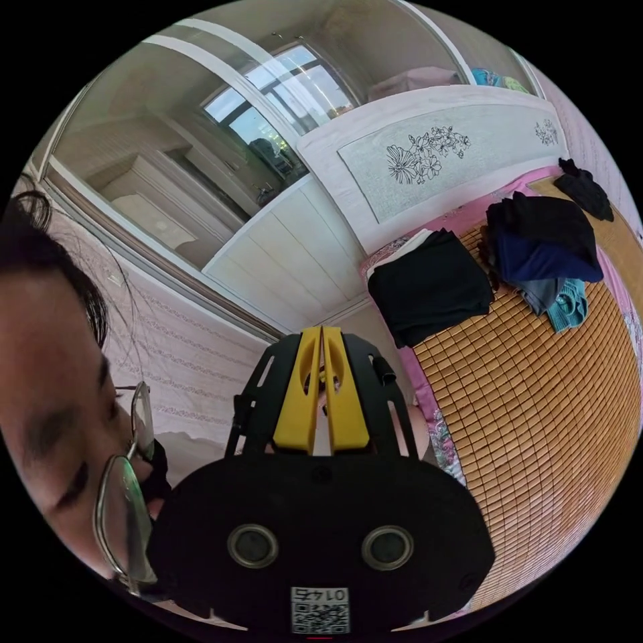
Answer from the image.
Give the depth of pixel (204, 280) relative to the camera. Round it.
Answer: 43 inches
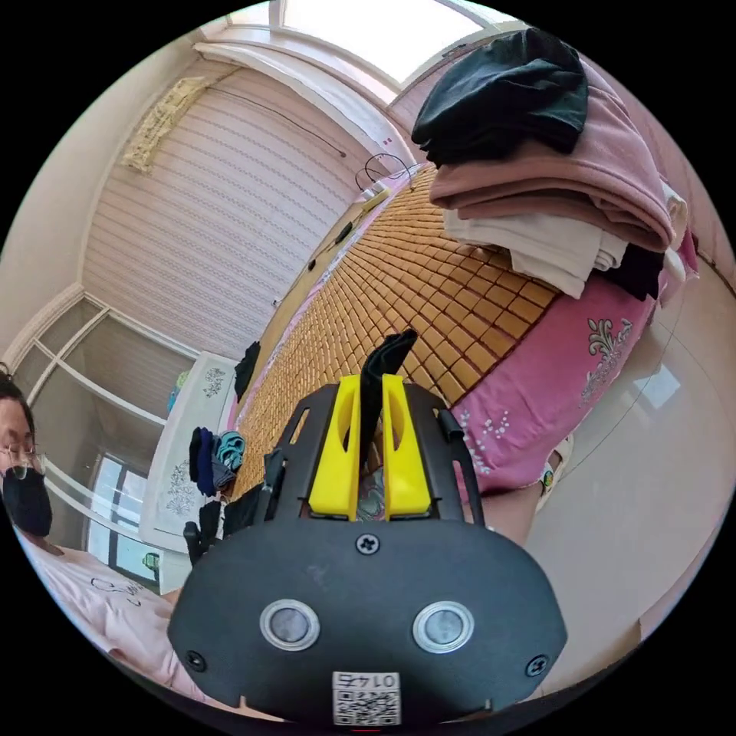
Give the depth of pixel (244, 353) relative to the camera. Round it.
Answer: 86 inches
